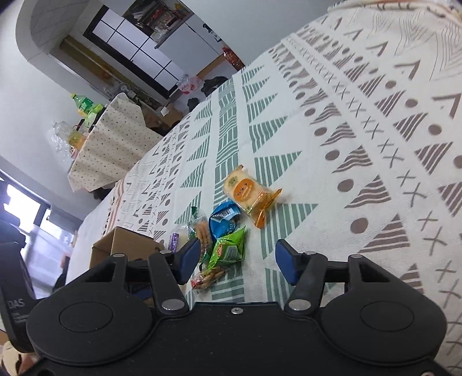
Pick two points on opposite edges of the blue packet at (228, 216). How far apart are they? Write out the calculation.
Physical span ≈ 4.2 cm
Opposite edges: (209, 225), (240, 212)
Span in the image = √((240 - 209)² + (225 - 212)²) = 34 px
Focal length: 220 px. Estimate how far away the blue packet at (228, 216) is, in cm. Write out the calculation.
Depth = focal length · physical span / span in the image = 220 · 4.2 / 34 = 27.2 cm
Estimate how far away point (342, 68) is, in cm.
27.1
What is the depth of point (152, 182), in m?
0.594
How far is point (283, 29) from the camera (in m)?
1.153
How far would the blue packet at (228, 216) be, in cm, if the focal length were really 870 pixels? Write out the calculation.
Depth = focal length · physical span / span in the image = 870 · 4.2 / 34 = 107.5 cm
